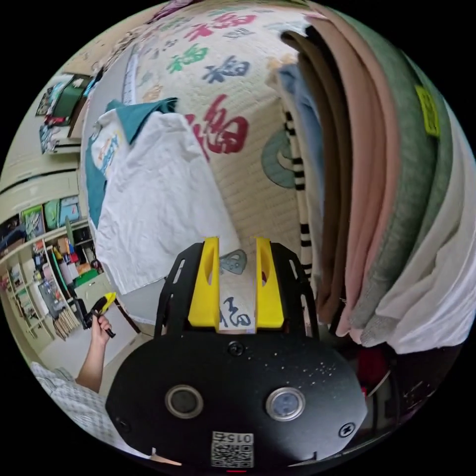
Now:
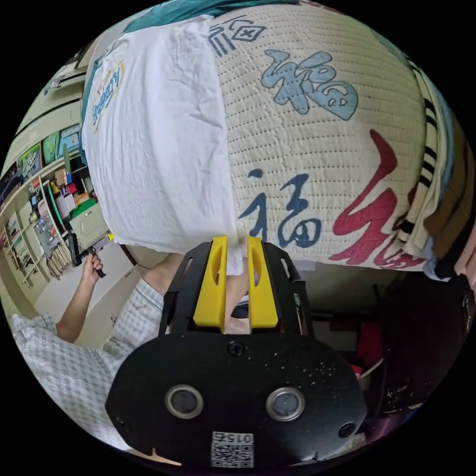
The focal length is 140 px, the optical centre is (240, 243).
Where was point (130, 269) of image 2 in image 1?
[134, 337]
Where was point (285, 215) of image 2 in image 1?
[230, 313]
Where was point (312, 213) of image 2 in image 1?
[242, 312]
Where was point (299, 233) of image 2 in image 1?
[240, 320]
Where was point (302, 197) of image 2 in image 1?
[235, 306]
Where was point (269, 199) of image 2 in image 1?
[221, 307]
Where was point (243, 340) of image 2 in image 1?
on the gripper
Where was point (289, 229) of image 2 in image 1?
[235, 319]
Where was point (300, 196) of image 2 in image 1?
[234, 306]
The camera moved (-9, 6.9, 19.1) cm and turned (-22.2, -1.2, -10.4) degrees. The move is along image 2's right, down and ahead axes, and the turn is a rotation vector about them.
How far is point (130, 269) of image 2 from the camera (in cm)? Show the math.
In image 1: (134, 337)
Lens distortion: too large to triangulate
Depth by eye ≈ 245.0 cm
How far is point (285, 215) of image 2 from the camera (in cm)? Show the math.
In image 1: (230, 313)
Lens distortion: too large to triangulate
Depth by eye ≈ 16.6 cm
